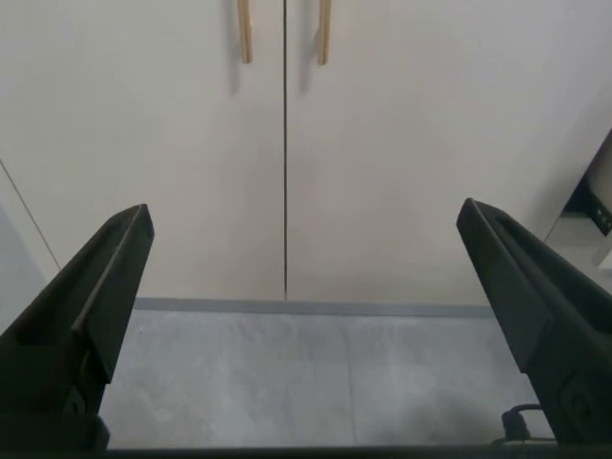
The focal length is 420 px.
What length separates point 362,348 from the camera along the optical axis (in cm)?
80.4

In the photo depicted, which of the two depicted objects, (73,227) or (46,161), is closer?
(46,161)

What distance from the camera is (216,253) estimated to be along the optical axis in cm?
66.3

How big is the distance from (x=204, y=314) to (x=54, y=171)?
0.414m

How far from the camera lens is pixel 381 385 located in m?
0.753

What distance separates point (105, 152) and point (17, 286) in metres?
0.288

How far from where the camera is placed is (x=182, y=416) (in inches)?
27.30

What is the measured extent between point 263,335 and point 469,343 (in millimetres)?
402

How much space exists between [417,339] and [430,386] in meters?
0.096

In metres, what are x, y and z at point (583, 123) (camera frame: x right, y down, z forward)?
(0.330, -0.127, 0.517)

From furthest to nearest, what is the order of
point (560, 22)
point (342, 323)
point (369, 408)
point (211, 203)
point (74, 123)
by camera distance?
point (342, 323)
point (369, 408)
point (211, 203)
point (74, 123)
point (560, 22)

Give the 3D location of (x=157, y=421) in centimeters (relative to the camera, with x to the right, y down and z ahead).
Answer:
(-25.7, 33.1, 68.5)

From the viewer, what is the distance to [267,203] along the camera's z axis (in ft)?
1.953

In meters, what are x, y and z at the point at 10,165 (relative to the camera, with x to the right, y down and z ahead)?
(-0.410, -0.090, 0.540)

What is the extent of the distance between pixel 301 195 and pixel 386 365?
1.284 feet

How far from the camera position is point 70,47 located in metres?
0.439

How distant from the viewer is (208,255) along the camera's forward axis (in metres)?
0.665

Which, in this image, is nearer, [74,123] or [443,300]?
[74,123]

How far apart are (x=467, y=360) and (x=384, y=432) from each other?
0.220 m

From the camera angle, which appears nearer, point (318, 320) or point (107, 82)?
point (107, 82)

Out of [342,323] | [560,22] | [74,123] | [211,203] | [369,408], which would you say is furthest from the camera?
[342,323]

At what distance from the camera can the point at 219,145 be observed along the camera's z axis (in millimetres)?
529

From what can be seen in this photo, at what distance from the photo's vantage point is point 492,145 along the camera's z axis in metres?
0.537
